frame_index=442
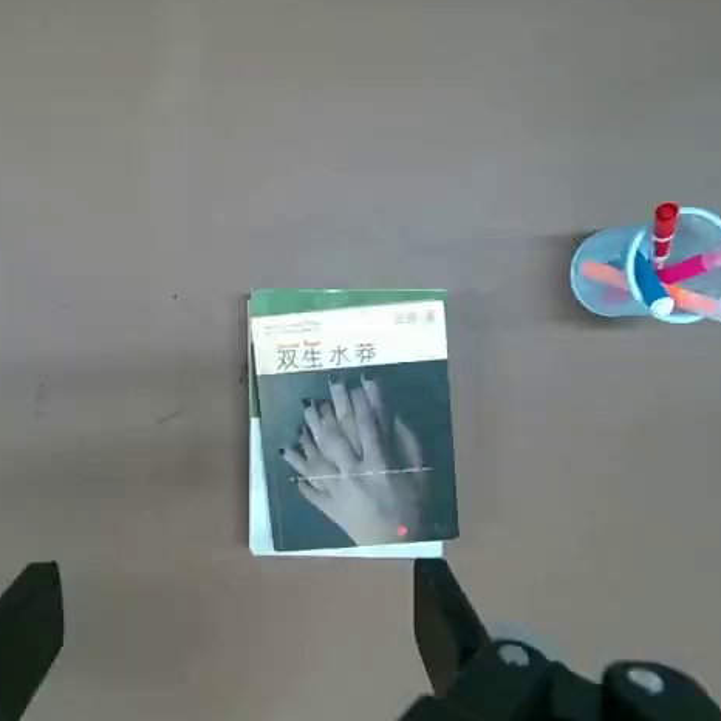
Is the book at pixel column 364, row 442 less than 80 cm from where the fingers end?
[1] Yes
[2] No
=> 1
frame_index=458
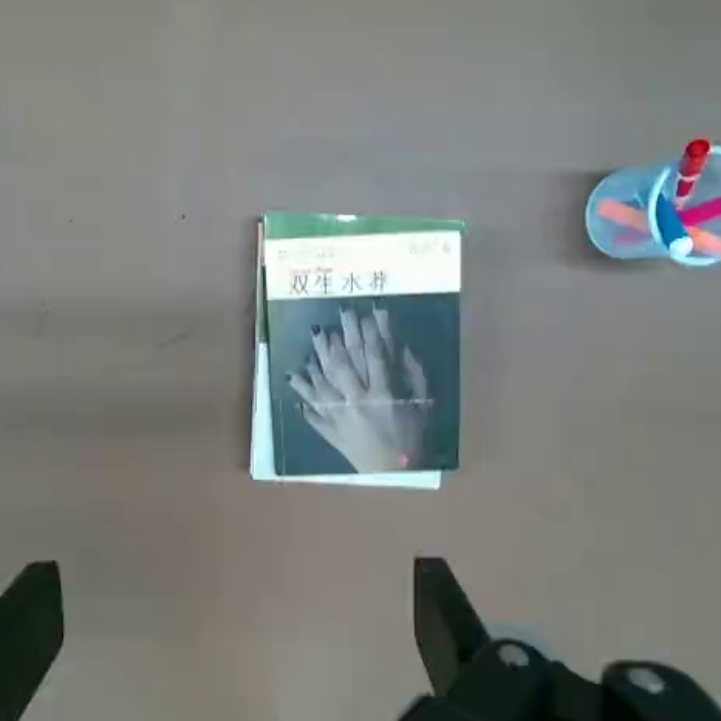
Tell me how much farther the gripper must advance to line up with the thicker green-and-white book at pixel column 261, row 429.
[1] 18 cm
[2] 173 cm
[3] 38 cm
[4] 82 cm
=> 3
